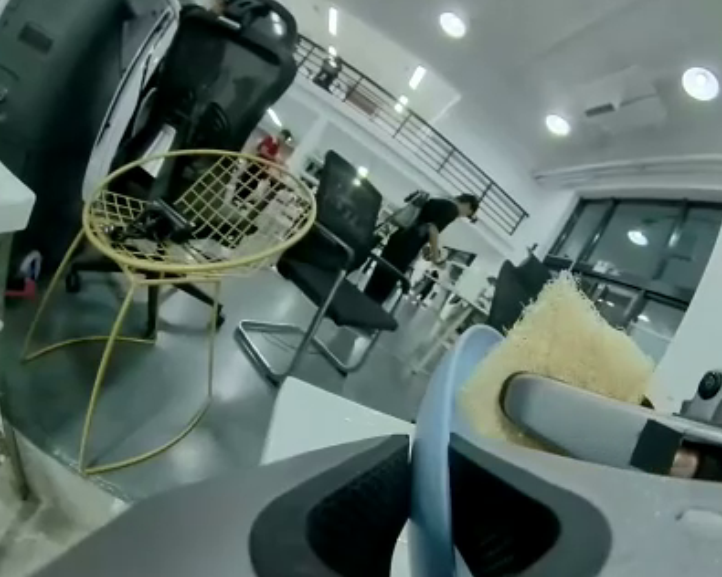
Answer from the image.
Could you check which is nearer to the camera, the spot at pixel (x=646, y=230) or the spot at pixel (x=392, y=77)? the spot at pixel (x=646, y=230)
The spot at pixel (x=439, y=535) or the spot at pixel (x=540, y=172): which one is farther away from the camera? the spot at pixel (x=540, y=172)
Give me the range from the camera to the spot at pixel (x=185, y=393). A rough figure will do. ~0.8 m
distance camera the spot at pixel (x=624, y=221)
A rough figure will do. ~3.6 m
Using depth, how far is the spot at pixel (x=185, y=393) from the spot at pixel (x=392, y=77)? A rough figure will do. ~6.2 m
